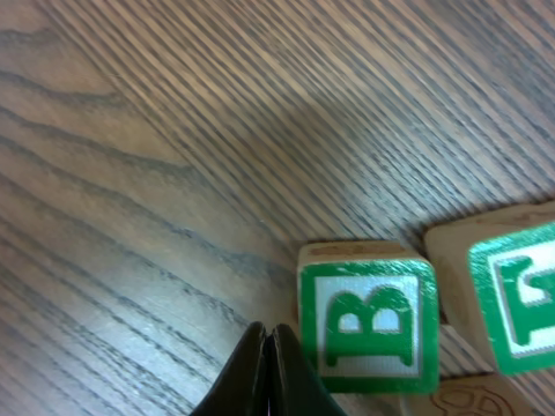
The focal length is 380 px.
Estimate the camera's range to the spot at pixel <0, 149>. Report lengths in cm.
Approx. 12.1 centimeters
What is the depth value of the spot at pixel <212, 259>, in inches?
Approx. 4.6 inches
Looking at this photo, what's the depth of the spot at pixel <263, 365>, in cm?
Approx. 7.4 centimeters
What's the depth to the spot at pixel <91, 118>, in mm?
Approx. 118 millimeters
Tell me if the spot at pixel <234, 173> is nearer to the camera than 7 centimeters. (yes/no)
No
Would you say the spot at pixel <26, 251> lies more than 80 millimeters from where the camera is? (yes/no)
Yes
